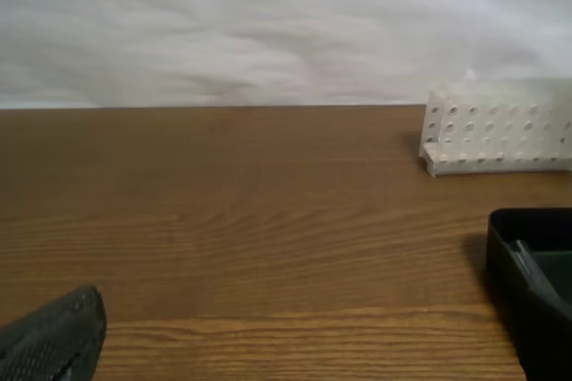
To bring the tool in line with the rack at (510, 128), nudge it right.
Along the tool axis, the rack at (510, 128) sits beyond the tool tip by 35.5 cm.
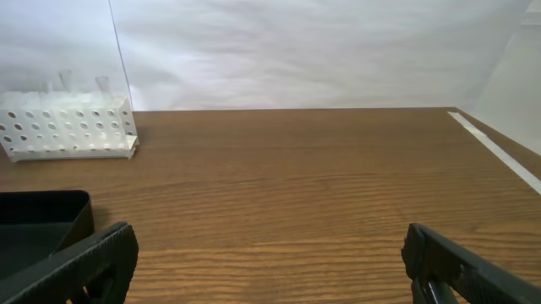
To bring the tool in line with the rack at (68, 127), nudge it left.
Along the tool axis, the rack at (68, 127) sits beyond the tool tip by 27.0 cm.
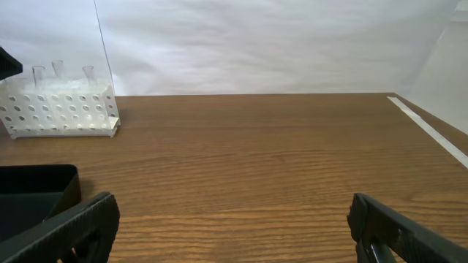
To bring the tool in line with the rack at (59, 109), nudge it left.
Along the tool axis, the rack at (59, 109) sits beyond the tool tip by 27.0 cm.
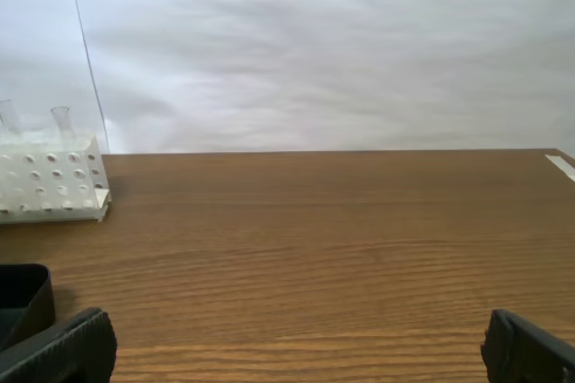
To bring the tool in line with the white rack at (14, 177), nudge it left.
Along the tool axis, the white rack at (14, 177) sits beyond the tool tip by 26.9 cm.
